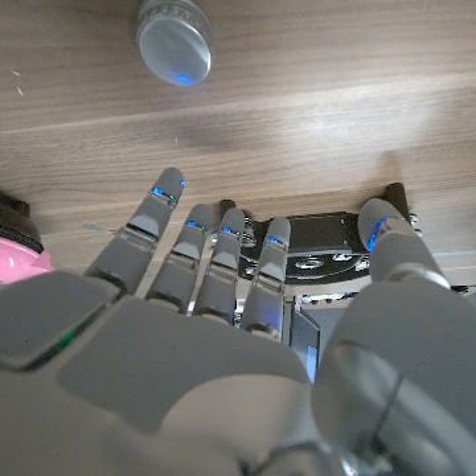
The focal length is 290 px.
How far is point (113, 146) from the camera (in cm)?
22.7
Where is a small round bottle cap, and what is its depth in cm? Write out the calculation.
Location: (173, 24)
Endpoints: (138, 42), (212, 42)
Apparent size = 212 - 138 = 74 px
Actual size ≈ 3.5 cm
Depth = focal length × actual size / apparent size = 290 × 3.5 / 74 = 13.7 cm
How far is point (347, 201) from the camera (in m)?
0.317
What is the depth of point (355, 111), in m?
0.202
